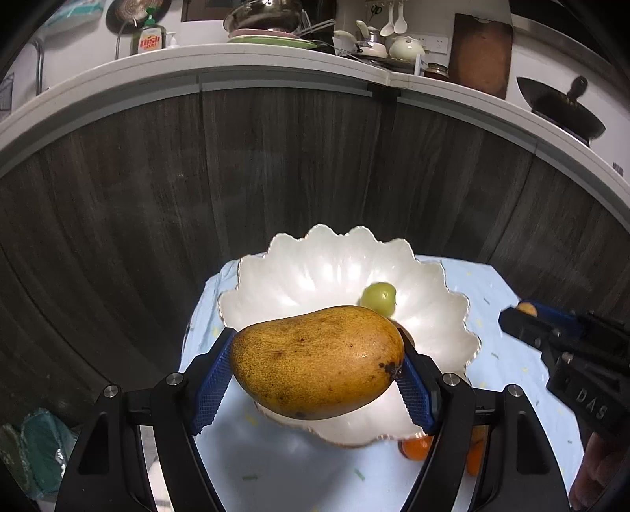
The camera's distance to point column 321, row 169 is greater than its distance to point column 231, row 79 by 23 cm.
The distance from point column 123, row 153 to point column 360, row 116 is 49 cm.
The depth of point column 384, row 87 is 46 cm.
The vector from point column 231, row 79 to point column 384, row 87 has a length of 39 cm.
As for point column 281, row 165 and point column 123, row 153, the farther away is point column 281, row 165.
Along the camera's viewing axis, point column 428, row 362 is 8 cm out.
